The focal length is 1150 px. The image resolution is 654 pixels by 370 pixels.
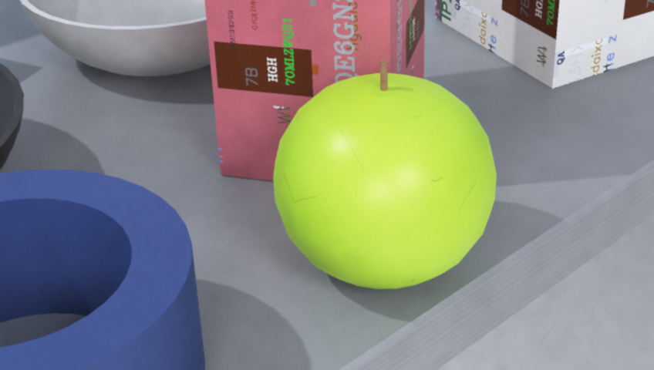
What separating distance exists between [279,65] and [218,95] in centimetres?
3.0

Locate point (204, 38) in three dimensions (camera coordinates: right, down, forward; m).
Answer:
(-0.055, -0.066, 0.518)

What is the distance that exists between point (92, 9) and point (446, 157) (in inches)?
11.39

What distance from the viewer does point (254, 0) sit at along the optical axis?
0.43 m

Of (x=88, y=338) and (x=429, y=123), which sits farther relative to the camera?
(x=429, y=123)

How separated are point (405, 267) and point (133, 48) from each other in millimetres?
196

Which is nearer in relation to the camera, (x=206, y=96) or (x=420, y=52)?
(x=420, y=52)

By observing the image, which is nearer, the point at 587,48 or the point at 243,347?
the point at 243,347

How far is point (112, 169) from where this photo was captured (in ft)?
1.59

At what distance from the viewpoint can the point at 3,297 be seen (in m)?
0.40

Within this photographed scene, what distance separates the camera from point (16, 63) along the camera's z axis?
574mm

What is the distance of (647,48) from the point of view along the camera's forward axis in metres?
0.55

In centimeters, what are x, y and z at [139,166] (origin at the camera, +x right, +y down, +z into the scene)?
(-7.9, -0.8, 48.6)

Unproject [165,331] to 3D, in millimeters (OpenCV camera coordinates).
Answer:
(-46, 42, 328)

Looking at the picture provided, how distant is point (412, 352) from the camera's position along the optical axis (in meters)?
0.40

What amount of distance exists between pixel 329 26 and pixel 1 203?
0.14m

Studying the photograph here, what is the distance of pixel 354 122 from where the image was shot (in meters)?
0.37

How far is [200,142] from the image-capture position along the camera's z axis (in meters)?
0.50

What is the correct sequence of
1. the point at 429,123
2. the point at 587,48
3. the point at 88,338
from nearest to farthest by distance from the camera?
1. the point at 88,338
2. the point at 429,123
3. the point at 587,48

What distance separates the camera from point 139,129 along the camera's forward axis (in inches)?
20.18

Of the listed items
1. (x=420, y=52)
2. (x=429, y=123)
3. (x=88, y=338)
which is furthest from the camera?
(x=420, y=52)

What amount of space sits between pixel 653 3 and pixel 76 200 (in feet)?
0.99

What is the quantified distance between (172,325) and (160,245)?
31 millimetres
